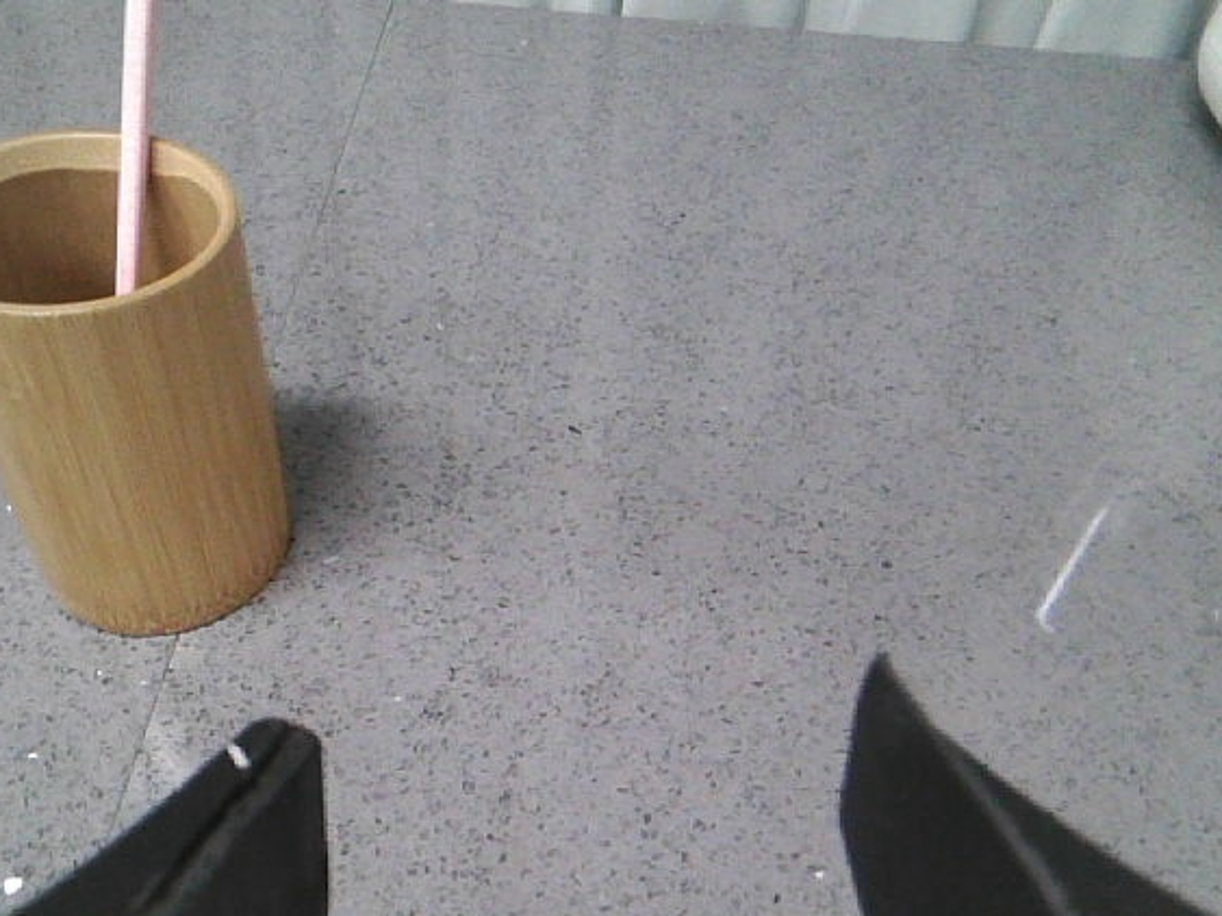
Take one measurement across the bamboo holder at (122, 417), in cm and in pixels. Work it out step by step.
Physical size ≈ 14.9 cm
Edge pixels: (24, 137), (238, 605)
Size in pixels = sqrt((238 - 24)^2 + (605 - 137)^2) = 515 px
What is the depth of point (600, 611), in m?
0.361
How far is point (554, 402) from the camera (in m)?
0.428
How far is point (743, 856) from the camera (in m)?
0.307
